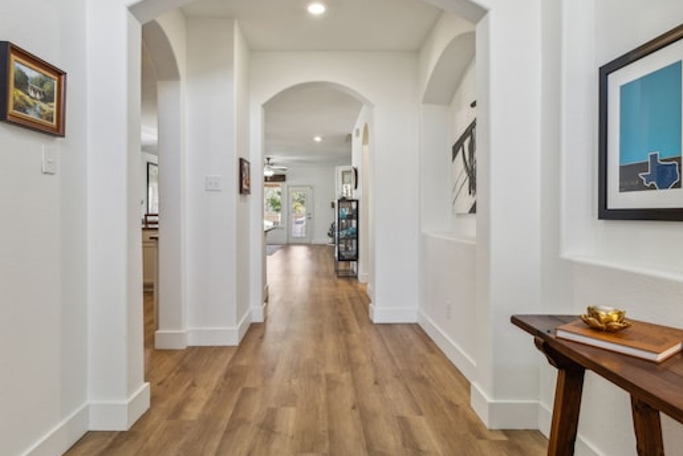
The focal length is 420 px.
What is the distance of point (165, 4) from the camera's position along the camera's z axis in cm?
202

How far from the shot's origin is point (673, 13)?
1408mm

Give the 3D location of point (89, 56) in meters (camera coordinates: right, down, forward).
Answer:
(-1.21, -0.82, 1.90)

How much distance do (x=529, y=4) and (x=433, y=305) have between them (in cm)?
227

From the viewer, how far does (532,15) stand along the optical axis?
2.03 meters

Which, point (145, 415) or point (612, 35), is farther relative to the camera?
point (145, 415)

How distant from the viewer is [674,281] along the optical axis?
1.30 metres

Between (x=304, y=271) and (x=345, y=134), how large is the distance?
274 centimetres

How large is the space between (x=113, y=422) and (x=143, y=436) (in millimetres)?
176

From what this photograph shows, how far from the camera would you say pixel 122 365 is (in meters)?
1.93

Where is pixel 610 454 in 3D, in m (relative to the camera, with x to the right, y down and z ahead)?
(0.97, 0.82, 1.60)

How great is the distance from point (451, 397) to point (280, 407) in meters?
0.96

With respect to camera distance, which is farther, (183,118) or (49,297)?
(183,118)

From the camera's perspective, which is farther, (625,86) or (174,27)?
(174,27)

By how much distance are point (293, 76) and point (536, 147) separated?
246 cm

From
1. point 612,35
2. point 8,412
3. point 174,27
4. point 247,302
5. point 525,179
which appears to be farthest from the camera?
point 247,302

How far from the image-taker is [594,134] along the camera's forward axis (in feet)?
5.90

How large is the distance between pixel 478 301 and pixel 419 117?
2.12 m

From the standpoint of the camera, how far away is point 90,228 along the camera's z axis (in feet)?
6.26

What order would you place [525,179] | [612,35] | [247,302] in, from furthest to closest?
[247,302] > [525,179] > [612,35]

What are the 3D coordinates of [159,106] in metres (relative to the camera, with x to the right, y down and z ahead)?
(-1.38, -0.92, 3.05)

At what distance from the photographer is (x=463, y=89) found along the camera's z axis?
3345 millimetres

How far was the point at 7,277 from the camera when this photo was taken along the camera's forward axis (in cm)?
141
